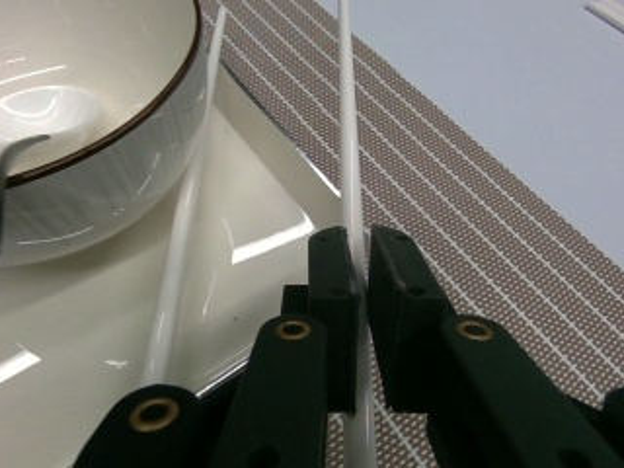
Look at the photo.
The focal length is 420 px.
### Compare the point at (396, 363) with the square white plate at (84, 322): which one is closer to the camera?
the point at (396, 363)

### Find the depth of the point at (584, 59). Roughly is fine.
roughly 242 millimetres

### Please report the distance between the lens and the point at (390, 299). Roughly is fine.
roughly 80 millimetres

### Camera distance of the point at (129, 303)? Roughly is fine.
roughly 142 millimetres

